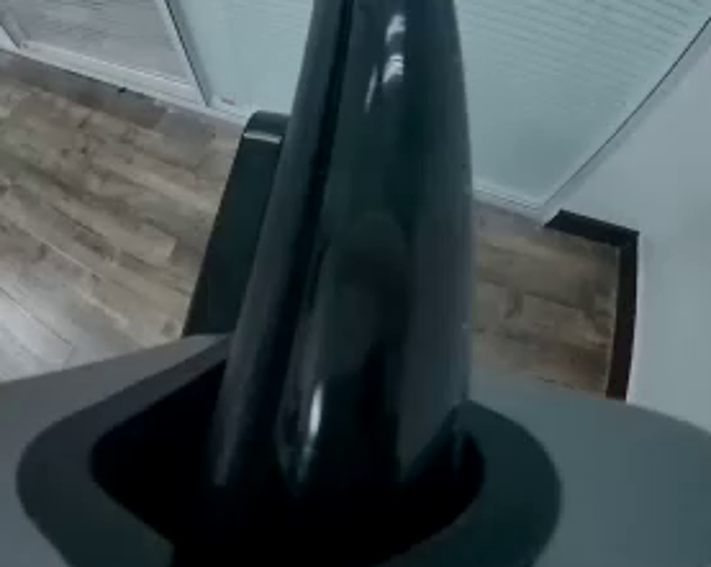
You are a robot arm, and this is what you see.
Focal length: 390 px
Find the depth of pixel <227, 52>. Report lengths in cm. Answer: About 88.3 centimeters.
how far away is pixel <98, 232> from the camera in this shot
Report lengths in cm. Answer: Somewhere near 106.7 centimeters.
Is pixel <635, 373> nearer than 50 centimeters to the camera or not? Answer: no
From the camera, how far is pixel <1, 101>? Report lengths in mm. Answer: About 1149 millimeters.
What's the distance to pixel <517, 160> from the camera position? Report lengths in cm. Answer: About 98.0 centimeters from the camera.
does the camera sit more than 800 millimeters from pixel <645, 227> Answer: yes
